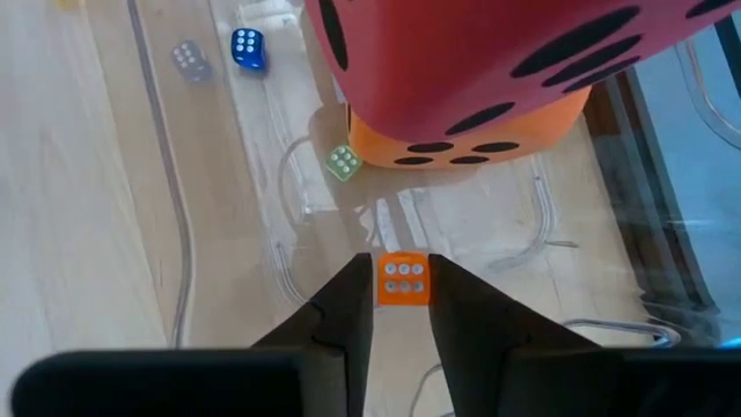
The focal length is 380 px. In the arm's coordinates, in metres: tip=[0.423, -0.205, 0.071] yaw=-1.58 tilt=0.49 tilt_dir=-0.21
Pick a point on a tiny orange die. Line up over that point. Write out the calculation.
Tiny orange die: pixel (404, 279)
Spot straight below the gripper: (405, 270)
Error right in the picture ~ -0.003 m
Error up in the picture ~ -0.002 m
Picture right, in the arm's axes = (cos(yaw), sin(yaw)) = (cos(-1.58), sin(-1.58)) = (-0.009, -1.000)
Picture up, in the arm's axes = (-sin(yaw), cos(yaw)) = (1.000, -0.009)
Move = error right * picture right + error up * picture up = -0.003 * (-0.009, -1.000) + (-0.002) * (1.000, -0.009) = (-0.002, 0.003) m
Target = tip + move = (0.423, -0.205) + (-0.002, 0.003) = (0.421, -0.202) m
Distance to move = sqrt((-0.002)**2 + 0.003**2) = 0.004 m
Lined up before moving (within 0.02 m)? 0.004 < 0.02, so yes
